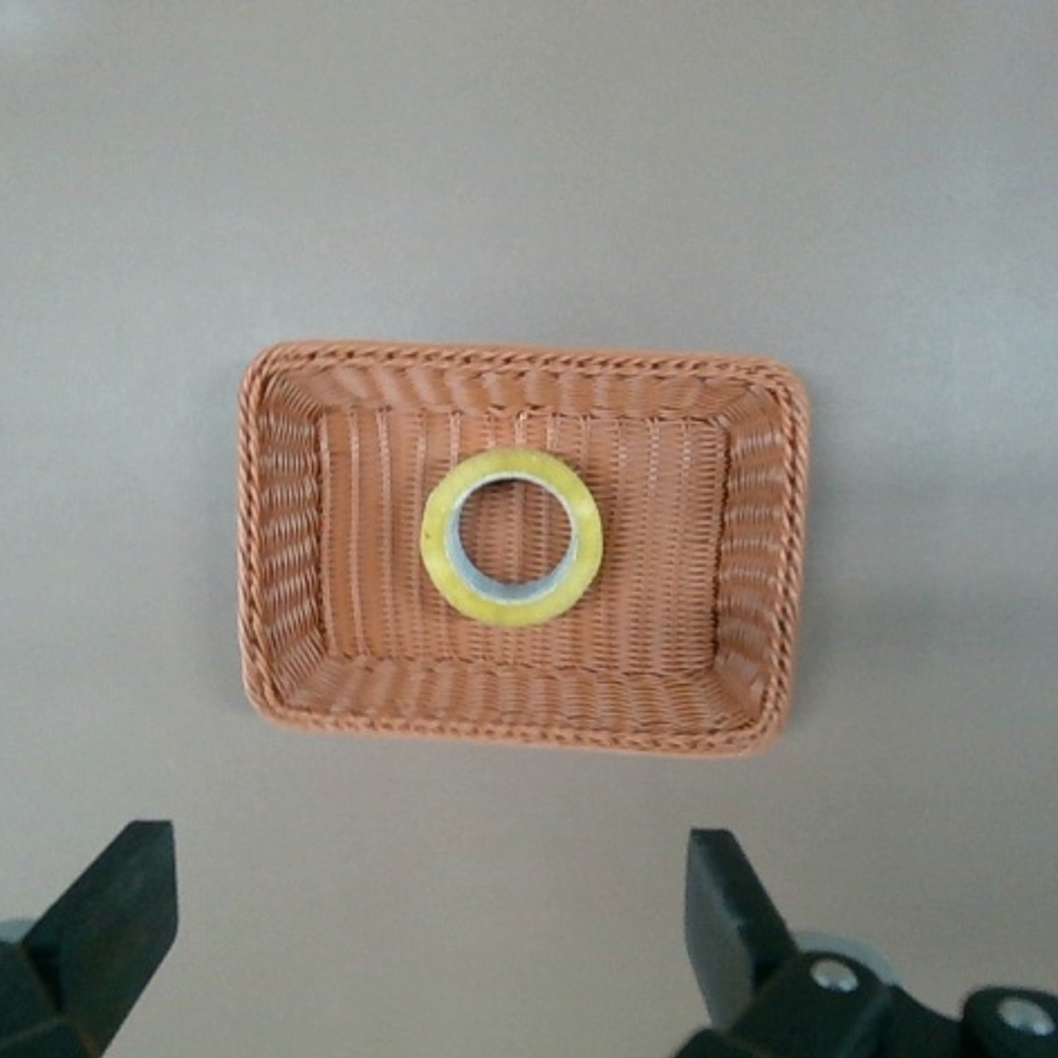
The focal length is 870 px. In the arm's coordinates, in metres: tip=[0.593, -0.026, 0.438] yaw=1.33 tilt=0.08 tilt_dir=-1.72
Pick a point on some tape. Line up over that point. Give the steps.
Tape: at (498, 604)
Spot straight below the gripper: (522, 580)
Error right in the picture ~ -0.014 m
Error up in the picture ~ -0.011 m
Picture right, in the arm's axes = (cos(yaw), sin(yaw)) = (cos(1.33), sin(1.33)) = (0.238, 0.971)
Picture up, in the arm's axes = (-sin(yaw), cos(yaw)) = (-0.971, 0.238)
Move = error right * picture right + error up * picture up = -0.014 * (0.238, 0.971) + (-0.011) * (-0.971, 0.238) = (0.007, -0.016) m
Target = tip + move = (0.593, -0.026) + (0.007, -0.016) = (0.600, -0.042) m
Distance to move = sqrt(0.007**2 + (-0.016)**2) = 0.017 m
Lined up to begin with (within 0.02 m)? 0.017 < 0.02, so yes
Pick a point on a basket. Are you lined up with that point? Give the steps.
Basket: at (669, 660)
Spot straight below the gripper: (522, 580)
Error right in the picture ~ 0.098 m
Error up in the picture ~ -0.056 m
Picture right, in the arm's axes = (cos(yaw), sin(yaw)) = (cos(1.33), sin(1.33)) = (0.238, 0.971)
Picture up, in the arm's axes = (-sin(yaw), cos(yaw)) = (-0.971, 0.238)
Move = error right * picture right + error up * picture up = 0.098 * (0.238, 0.971) + (-0.056) * (-0.971, 0.238) = (0.078, 0.082) m
Target = tip + move = (0.593, -0.026) + (0.078, 0.082) = (0.671, 0.056) m
Distance to move = sqrt(0.078**2 + 0.082**2) = 0.113 m
Lined up (within 0.02 m)? 0.113 >= 0.02, so no
